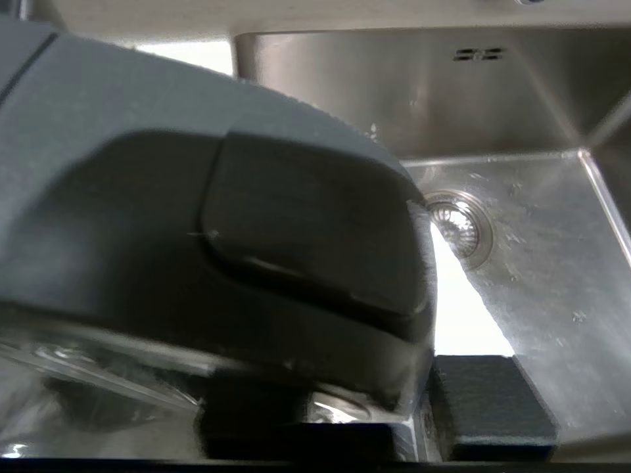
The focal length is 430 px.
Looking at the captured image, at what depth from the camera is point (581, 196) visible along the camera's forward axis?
551 mm

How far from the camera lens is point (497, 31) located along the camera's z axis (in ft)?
1.279

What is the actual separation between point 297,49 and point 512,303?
363mm

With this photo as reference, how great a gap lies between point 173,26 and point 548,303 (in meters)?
0.485

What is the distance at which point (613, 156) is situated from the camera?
0.536 m

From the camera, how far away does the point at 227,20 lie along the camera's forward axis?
36.1 centimetres

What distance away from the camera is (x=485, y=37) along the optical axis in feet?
1.287

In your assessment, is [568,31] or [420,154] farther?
[420,154]

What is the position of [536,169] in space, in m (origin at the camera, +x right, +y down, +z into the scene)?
(0.292, -0.088, 0.564)

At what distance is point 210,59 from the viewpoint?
0.353 meters

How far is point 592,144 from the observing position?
1.828ft

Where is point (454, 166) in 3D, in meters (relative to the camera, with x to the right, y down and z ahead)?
(0.187, -0.094, 0.575)

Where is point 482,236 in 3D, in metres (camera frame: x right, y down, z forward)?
(0.206, 0.001, 0.526)

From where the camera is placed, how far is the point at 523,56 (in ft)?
1.369

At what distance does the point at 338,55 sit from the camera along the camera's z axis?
0.388 meters

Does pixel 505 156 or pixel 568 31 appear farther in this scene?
pixel 505 156

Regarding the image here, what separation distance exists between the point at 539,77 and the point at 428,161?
6.45 inches

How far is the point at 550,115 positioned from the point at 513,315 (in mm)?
238

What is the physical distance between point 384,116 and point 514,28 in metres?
0.147

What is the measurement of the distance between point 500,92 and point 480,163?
13.1 centimetres
